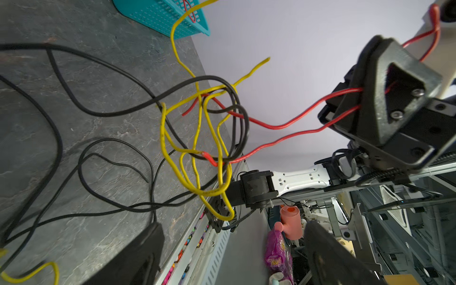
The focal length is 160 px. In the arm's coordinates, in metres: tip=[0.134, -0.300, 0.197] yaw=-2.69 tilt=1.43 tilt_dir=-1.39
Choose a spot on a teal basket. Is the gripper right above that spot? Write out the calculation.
Teal basket: at (157, 14)
Where the gripper would land: (58, 268)
Offset right in the image ≈ -0.110 m (as if seen from straight overhead; perspective puts the point's pixel right of the landing spot)
Offset up in the image ≈ 0.377 m
Image right, in the arm's axes = (cos(yaw), sin(yaw)) = (cos(-2.69), sin(-2.69)) = (-0.900, -0.436)
Image up, in the arm's axes = (-sin(yaw), cos(yaw)) = (0.436, -0.900)
Move = offset right · image right + offset up · image up = -0.110 · (-0.900, -0.436) + 0.377 · (0.436, -0.900) = (0.263, -0.291) m
Target = tip + move = (0.134, -0.300) + (0.263, -0.291) = (0.397, -0.591) m
Distance to move = √(0.263² + (-0.291)²) = 0.392 m
Lined up (within 0.02 m)? 0.392 ≥ 0.02, so no
